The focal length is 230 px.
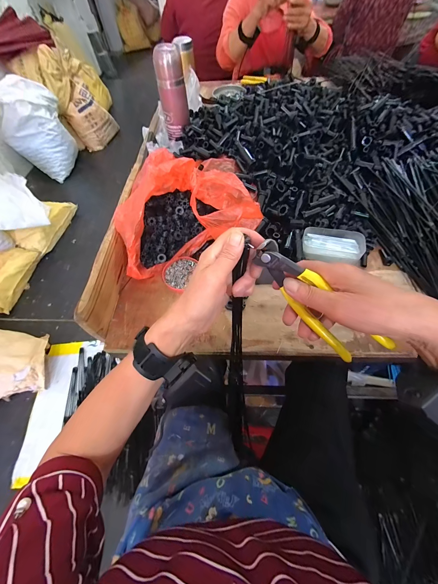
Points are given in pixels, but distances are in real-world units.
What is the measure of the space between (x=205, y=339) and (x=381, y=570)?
887 millimetres

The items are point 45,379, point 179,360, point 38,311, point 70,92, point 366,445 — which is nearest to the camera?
point 179,360

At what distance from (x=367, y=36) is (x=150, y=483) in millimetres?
2434

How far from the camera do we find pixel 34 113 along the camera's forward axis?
5.718ft

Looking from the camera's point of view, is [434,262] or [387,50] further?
[387,50]

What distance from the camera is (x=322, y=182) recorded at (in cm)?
54.2

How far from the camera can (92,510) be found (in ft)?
0.74

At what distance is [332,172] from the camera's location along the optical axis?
0.57 m

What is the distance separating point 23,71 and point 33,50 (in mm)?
171

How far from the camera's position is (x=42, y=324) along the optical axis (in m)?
1.35

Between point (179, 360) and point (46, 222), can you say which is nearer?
point (179, 360)

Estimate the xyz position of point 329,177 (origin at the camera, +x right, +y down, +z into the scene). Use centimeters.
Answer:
(26.0, -26.9, 55.0)

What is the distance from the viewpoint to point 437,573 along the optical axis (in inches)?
23.85

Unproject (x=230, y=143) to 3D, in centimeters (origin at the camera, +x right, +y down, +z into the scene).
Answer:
(2.8, -34.8, 54.7)

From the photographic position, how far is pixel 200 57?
1.46 meters

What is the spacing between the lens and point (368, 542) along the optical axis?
70.4 centimetres

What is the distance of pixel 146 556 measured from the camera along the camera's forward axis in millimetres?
209

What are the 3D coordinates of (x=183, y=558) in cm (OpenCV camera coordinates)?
(-3.3, 24.6, 21.6)

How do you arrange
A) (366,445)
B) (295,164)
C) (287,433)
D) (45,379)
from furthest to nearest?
(45,379) → (366,445) → (295,164) → (287,433)

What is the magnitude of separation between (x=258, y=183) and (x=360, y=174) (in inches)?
10.88

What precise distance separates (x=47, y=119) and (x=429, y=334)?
2.59 metres

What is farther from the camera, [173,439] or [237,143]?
[237,143]

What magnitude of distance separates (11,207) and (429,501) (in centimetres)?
229.2
